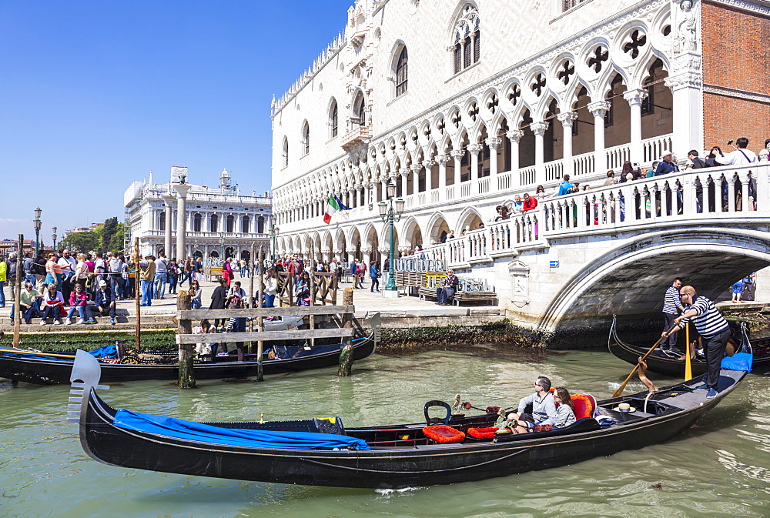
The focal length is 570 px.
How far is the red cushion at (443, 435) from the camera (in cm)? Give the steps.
Edges: (423, 433), (465, 433)
Real size ≈ 31.9 cm
Size in pixels = 465 − 423 = 42 px
Depth = focal length × real size ÷ size in pixels = 570 × 31.9 ÷ 42 = 432.9 cm
